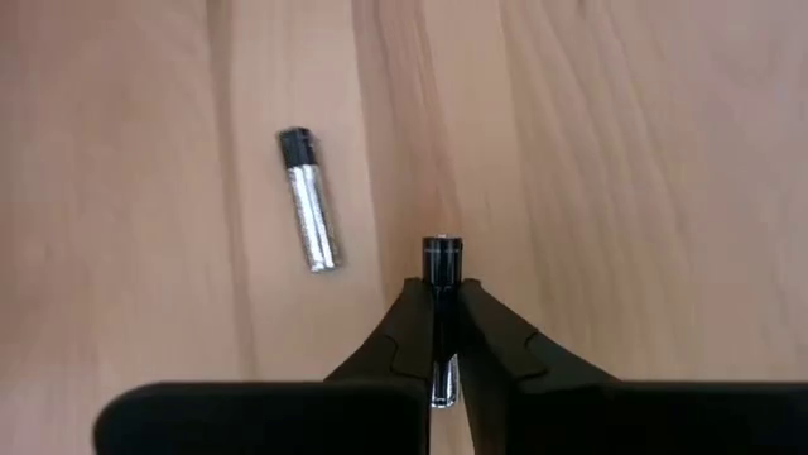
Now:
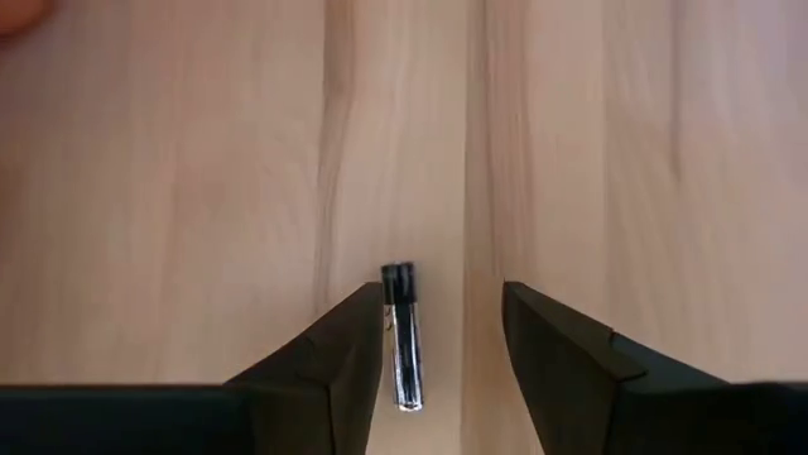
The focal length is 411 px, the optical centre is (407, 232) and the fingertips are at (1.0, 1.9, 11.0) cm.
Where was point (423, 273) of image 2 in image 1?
[321, 138]
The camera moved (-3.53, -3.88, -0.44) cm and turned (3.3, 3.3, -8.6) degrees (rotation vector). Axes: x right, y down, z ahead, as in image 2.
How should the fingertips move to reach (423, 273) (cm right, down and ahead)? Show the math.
Match in image 1: (321, 138)
Lens distortion: small
With the camera's turn undone = (321, 138) rotated by (-3.3, -3.3, 8.6) degrees = (311, 148)
Shift in y = 148 - 273 = -125 px
Pixels from centre = 148 - 232 = -84 px
Depth = (focal length * move down - pixels from centre * move ahead) / shift = (411 * (-3.88) - (-84) * (-0.44)) / (-125) = (-1594.68 - 36.96) / (-125) = -1631.64 / (-125) = 13.1 cm
Right of the camera = (x - centre x) * depth / focal length = (423 - 407) * 13.1 / 411 = 0.5 cm
Down from the camera = (y - centre y) * depth / focal length = (273 - 232) * 13.1 / 411 = 1.3 cm
Offset = (right, down, depth) - fingertips = (0.5, 1.3, 13.1) - (1.0, 1.9, 11.0) = (-0.5, -0.6, 2.1) cm
Is that point where the fingertips would close? no
